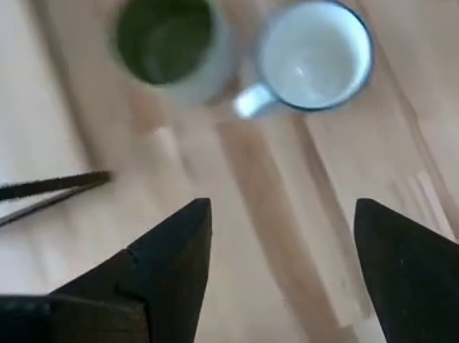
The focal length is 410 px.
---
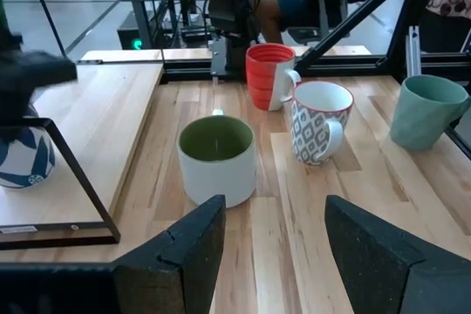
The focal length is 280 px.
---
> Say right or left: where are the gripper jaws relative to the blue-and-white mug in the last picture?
Right.
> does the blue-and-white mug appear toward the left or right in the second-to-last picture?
Right.
